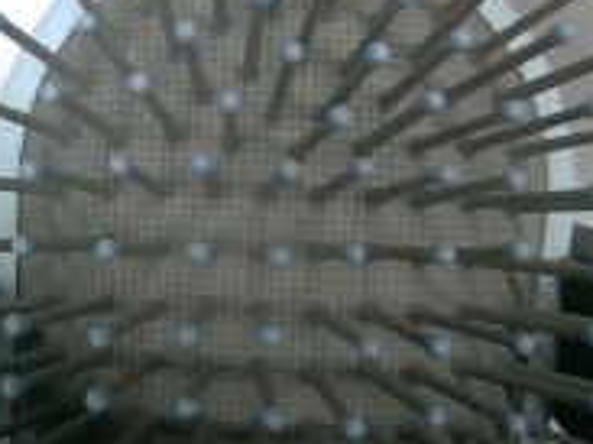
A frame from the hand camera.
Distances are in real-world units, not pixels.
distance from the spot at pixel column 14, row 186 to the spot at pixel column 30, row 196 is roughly 0.7 cm
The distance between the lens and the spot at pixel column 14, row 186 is 6.5 cm.
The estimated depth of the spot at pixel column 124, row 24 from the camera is 7.2 cm.
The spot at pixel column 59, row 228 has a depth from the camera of 7.2 cm.
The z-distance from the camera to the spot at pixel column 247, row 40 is 7.0 cm.
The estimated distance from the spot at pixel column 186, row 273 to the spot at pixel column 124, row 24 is 2.7 cm.
